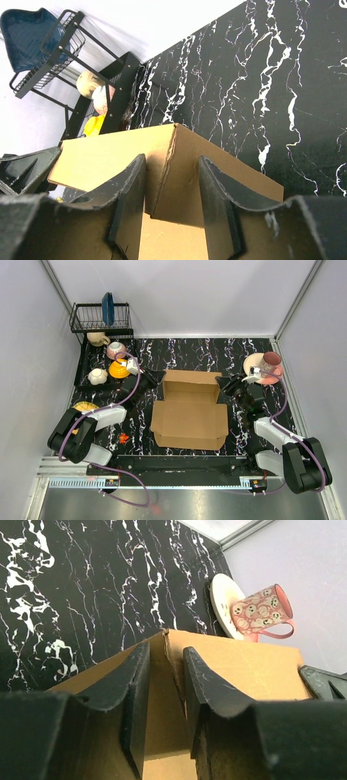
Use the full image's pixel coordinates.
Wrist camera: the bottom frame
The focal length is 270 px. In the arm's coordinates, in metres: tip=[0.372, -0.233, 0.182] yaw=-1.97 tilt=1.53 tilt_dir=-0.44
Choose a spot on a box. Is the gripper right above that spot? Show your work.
Box: pixel (255, 670)
Where the gripper would land: (168, 652)
Error right in the image ≈ 0.095 m
Error up in the image ≈ 0.022 m (measured parallel to the ground, though from here the point appears below the landing spot)
Image right, in the arm's axes = (cos(yaw), sin(yaw)) = (cos(-1.97), sin(-1.97)) = (-0.389, -0.921)
Image up, in the arm's axes = (-sin(yaw), cos(yaw)) = (0.921, -0.389)
Move = error right × image right + error up × image up = 0.095 × (-0.389, -0.921) + 0.022 × (0.921, -0.389) = (-0.017, -0.096) m
Goal = tip + move = (0.372, -0.233) + (-0.017, -0.096) = (0.355, -0.329) m
Length of the move = √((-0.017)² + (-0.096)²) = 0.097 m
Lined up (within 0.02 m)? 0.097 ≥ 0.02, so no
